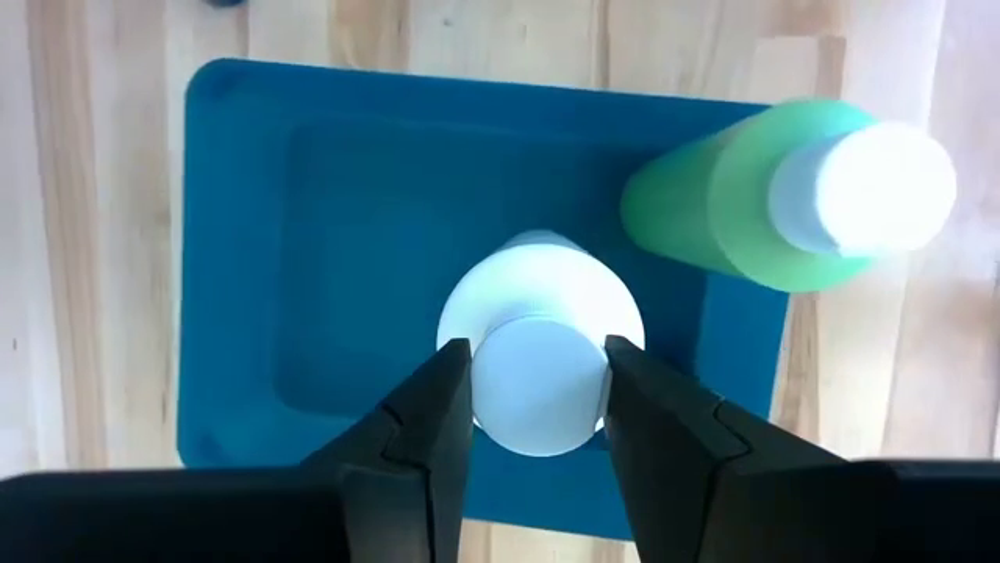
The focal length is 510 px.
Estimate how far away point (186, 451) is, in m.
0.23
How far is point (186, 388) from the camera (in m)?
0.22
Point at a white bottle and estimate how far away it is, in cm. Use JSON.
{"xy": [533, 276], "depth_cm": 11.4}
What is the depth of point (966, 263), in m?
0.26
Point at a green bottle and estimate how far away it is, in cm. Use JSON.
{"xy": [810, 193], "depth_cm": 10.5}
